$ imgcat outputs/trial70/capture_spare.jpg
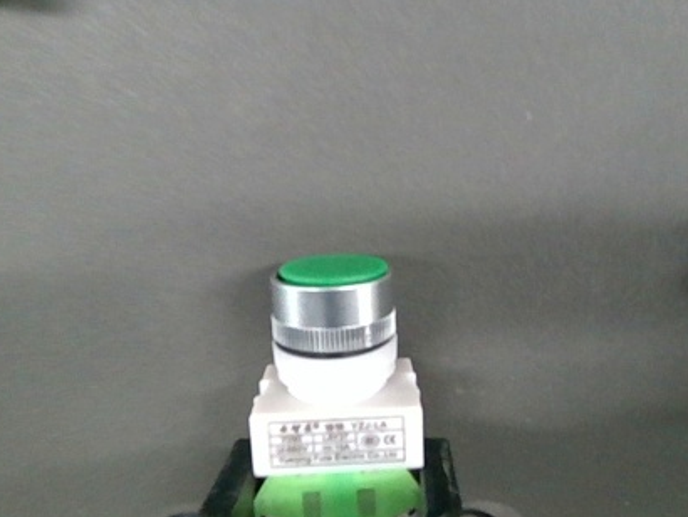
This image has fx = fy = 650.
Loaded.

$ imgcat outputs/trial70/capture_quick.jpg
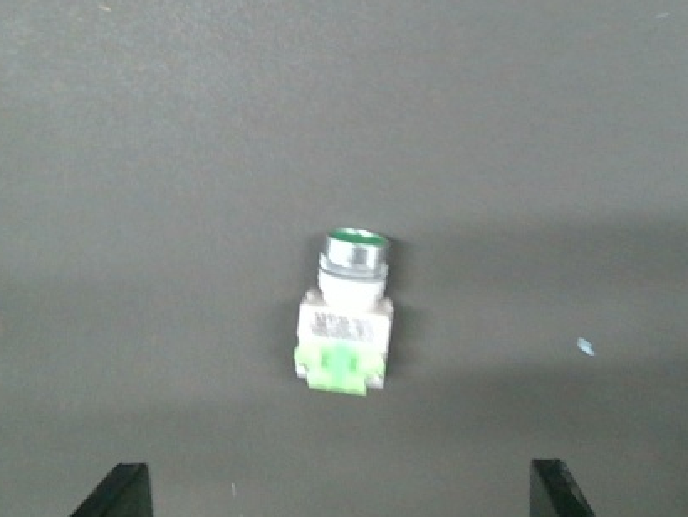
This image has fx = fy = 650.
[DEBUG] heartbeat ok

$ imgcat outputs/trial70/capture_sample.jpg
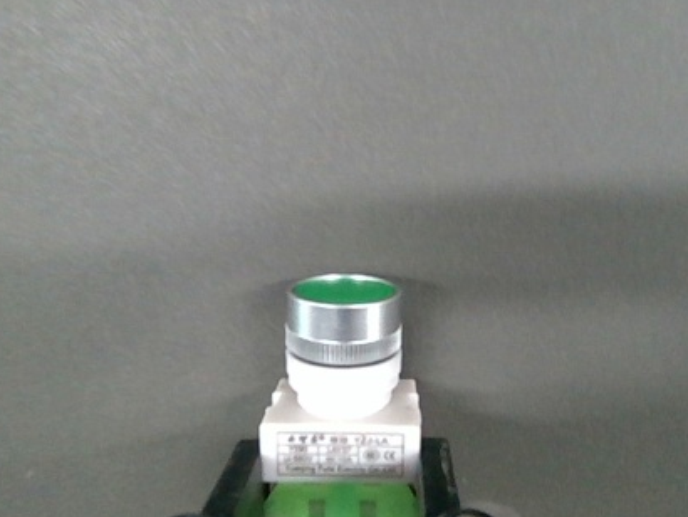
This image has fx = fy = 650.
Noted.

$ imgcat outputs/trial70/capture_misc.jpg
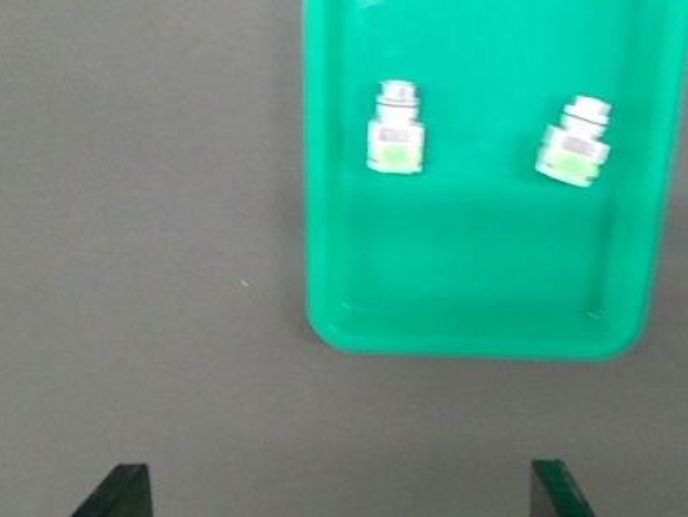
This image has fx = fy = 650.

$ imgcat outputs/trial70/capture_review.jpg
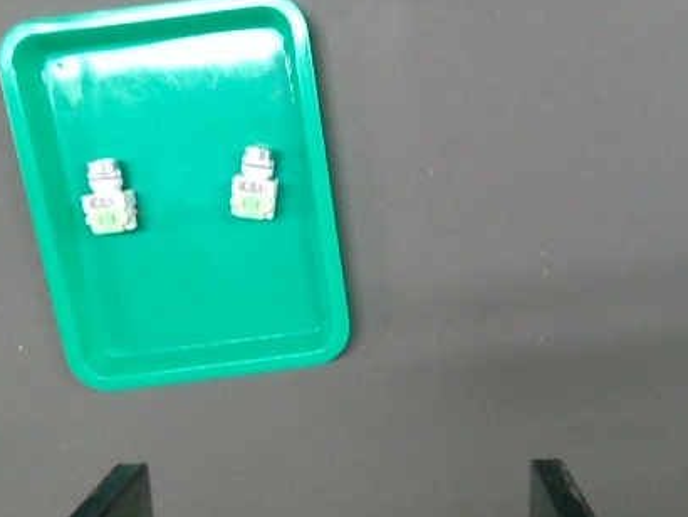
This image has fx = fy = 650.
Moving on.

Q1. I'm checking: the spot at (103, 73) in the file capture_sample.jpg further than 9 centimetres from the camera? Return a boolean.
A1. true

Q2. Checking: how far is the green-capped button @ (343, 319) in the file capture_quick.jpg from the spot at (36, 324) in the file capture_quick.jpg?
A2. 14.7 centimetres

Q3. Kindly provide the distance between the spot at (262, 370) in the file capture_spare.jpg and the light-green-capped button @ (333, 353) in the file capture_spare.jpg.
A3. 3.6 centimetres

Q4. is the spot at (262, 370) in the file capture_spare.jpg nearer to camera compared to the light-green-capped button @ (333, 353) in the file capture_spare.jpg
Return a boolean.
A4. false

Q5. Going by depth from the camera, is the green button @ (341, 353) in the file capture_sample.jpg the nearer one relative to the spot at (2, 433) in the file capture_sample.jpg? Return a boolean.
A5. true

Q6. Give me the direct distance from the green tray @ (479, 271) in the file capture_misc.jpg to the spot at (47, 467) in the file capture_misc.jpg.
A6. 44.1 centimetres

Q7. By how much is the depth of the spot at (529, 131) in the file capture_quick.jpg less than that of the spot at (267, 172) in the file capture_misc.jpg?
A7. 24.7 centimetres

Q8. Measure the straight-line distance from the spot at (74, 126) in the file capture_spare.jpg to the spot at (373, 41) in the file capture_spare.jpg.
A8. 7.3 centimetres

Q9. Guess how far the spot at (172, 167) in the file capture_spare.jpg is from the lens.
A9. 15.9 centimetres

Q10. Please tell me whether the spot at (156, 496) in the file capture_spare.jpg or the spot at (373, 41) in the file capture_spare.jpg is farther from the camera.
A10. the spot at (156, 496) in the file capture_spare.jpg

